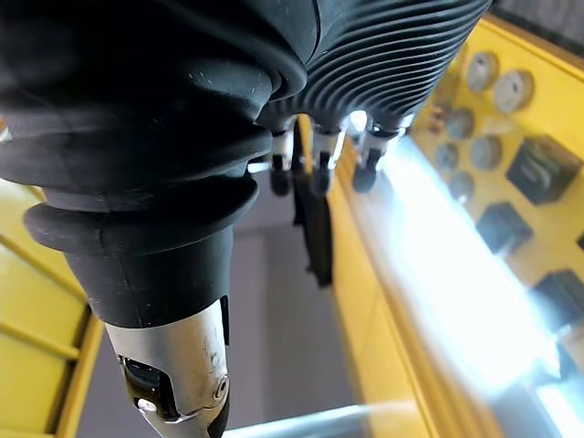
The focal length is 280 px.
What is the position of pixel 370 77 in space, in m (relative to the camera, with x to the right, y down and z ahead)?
(0.032, -0.056, 0.101)

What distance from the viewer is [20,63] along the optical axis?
4.0cm

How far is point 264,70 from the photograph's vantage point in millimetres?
61

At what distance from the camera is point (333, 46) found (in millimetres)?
83

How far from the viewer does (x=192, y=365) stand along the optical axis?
0.089 meters

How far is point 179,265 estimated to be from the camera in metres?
0.071

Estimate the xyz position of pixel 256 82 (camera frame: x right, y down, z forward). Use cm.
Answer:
(-0.6, -3.2, 6.0)

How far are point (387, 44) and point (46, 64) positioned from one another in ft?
0.289

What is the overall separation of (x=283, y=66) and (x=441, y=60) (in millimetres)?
68

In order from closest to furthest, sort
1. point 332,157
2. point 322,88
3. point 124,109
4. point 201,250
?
point 124,109 < point 201,250 < point 322,88 < point 332,157

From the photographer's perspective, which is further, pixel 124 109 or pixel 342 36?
pixel 342 36

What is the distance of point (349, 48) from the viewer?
86mm

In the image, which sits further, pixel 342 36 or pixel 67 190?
pixel 342 36

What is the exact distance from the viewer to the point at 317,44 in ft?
0.240

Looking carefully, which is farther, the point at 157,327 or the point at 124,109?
the point at 157,327

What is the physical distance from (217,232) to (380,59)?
0.080 metres

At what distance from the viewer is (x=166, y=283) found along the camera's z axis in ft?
0.235

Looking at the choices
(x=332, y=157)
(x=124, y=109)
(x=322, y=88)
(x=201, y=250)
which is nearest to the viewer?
(x=124, y=109)

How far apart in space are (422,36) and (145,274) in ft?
0.346

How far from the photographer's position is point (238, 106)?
6.0cm

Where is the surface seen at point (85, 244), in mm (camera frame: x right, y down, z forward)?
(-42, 3, 59)

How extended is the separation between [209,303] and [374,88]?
10.0 cm
